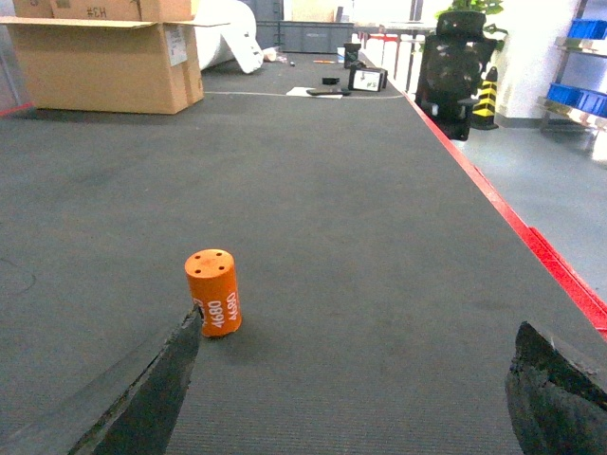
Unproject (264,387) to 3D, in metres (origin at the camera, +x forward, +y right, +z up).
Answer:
(0.343, -0.041, -0.136)

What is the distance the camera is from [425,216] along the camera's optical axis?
0.639 metres

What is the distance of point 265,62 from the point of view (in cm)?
236.2

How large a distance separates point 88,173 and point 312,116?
67.8 centimetres

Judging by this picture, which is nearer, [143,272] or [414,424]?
[414,424]

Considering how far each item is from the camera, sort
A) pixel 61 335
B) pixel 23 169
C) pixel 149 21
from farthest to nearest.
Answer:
1. pixel 149 21
2. pixel 23 169
3. pixel 61 335

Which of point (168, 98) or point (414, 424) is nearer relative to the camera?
point (414, 424)

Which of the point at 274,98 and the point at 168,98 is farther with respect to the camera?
the point at 274,98

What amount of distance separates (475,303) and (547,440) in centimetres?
39.4

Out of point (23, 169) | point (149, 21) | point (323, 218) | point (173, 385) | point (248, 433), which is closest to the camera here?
point (173, 385)

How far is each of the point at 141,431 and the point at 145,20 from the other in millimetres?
1252

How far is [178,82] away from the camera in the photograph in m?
1.170

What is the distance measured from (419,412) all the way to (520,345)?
26.3cm

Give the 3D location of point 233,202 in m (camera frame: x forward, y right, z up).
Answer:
(0.666, -0.133, 0.060)

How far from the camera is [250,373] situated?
0.354m

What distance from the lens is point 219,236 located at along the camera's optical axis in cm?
56.3

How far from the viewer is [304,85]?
1655 mm

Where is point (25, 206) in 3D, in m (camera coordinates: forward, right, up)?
(0.638, -0.480, 0.052)

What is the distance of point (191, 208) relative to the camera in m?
0.644

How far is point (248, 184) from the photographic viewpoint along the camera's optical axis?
0.736 m

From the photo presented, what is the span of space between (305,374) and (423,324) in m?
0.144

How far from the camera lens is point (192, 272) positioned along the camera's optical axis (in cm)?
35.0
